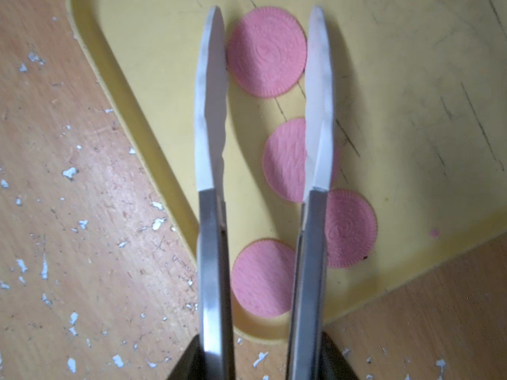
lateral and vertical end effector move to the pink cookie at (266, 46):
Right 5 mm and up 97 mm.
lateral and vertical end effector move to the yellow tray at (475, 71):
Right 121 mm and up 86 mm.
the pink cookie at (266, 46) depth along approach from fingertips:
95 mm.
